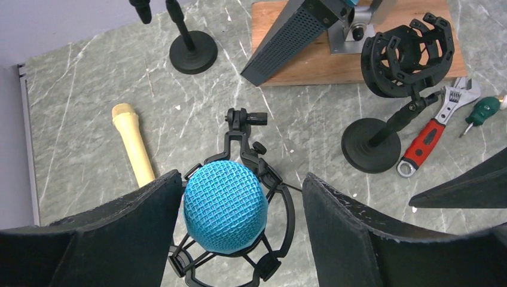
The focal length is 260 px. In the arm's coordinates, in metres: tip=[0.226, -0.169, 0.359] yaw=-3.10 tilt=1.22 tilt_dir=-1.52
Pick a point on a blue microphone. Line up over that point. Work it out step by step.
Blue microphone: pixel (224, 200)
Going straight down, the gripper lands at: (242, 175)
Offset right in the image ≈ -0.008 m
Offset up in the image ≈ -0.017 m
Image right, in the arm's axes = (cos(yaw), sin(yaw)) = (cos(-3.10), sin(-3.10)) = (-0.999, -0.042)
Image up, in the arm's axes = (-sin(yaw), cos(yaw)) = (0.042, -0.999)
Move = offset right × image right + offset up × image up = -0.008 × (-0.999, -0.042) + (-0.017) × (0.042, -0.999) = (0.007, 0.017) m
Goal = tip + move = (0.226, -0.169) + (0.007, 0.017) = (0.233, -0.152) m
Distance to move = √(0.007² + 0.017²) = 0.018 m
Lined up already (within 0.02 m)? 0.018 < 0.02, so yes
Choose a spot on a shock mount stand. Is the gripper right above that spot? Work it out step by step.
Shock mount stand: pixel (396, 77)
Going straight down, the gripper lands at: (242, 175)
Offset right in the image ≈ 0.167 m
Offset up in the image ≈ 0.138 m
Image right, in the arm's axes = (cos(yaw), sin(yaw)) = (cos(-3.10), sin(-3.10)) = (-0.999, -0.042)
Image up, in the arm's axes = (-sin(yaw), cos(yaw)) = (0.042, -0.999)
Move = offset right × image right + offset up × image up = 0.167 × (-0.999, -0.042) + 0.138 × (0.042, -0.999) = (-0.161, -0.145) m
Goal = tip + move = (0.226, -0.169) + (-0.161, -0.145) = (0.065, -0.314) m
Distance to move = √((-0.161)² + (-0.145)²) = 0.217 m
Lined up (within 0.02 m)? 0.217 ≥ 0.02, so no
